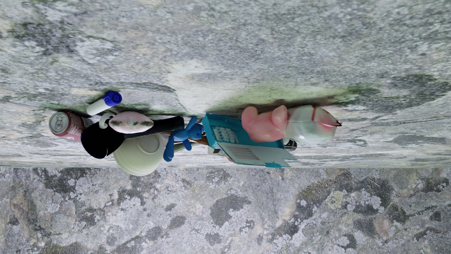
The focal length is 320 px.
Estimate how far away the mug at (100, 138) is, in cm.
81.1
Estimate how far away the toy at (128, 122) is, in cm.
77.2
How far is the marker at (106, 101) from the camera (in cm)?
66.6
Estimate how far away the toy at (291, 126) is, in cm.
72.0
